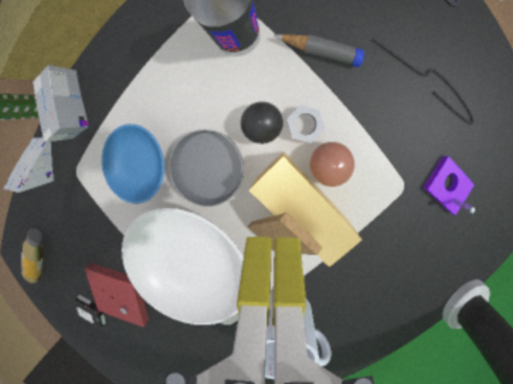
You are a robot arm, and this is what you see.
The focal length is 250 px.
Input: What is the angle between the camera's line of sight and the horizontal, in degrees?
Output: 74°
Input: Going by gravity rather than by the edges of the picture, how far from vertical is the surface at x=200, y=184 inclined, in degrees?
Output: 90°
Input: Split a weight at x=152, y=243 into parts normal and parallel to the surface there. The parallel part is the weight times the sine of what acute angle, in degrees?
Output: 31°
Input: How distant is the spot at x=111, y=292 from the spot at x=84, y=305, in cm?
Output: 10.3 centimetres
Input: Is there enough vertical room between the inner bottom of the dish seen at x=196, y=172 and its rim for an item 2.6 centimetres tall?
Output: no
